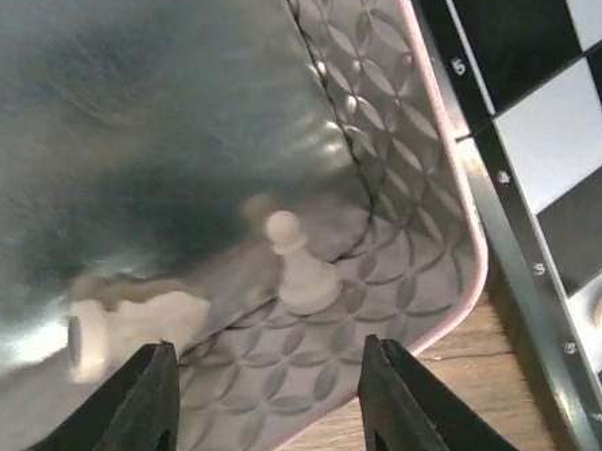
| tool tip to the white pawn at (311,286) (centimeters) | 4 |
